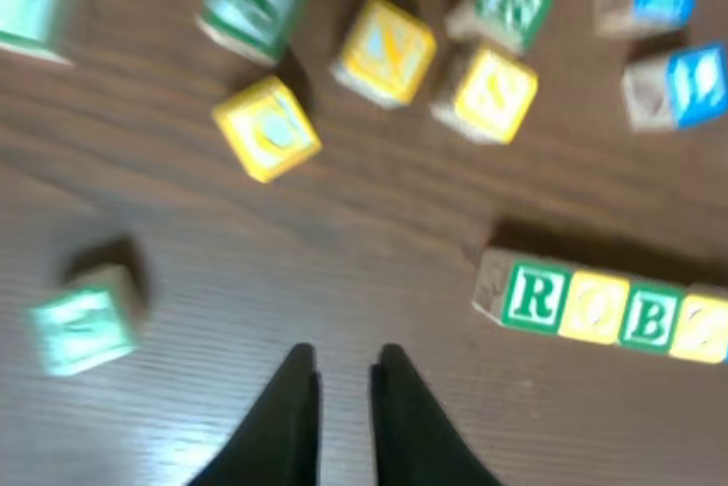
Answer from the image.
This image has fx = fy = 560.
Prompt: To bring the yellow cube at (260, 118) into the middle of the view after focusing on the yellow-edged wooden cube at (486, 96), should I tell the operator to pan right or left?
Response: Left

Prompt: From the camera's view, does putting your hand on the left side of the yellow-edged wooden cube at (486, 96) and pushing move the yellow-edged wooden cube at (486, 96) toward the yellow cube at (260, 118)?
Response: No

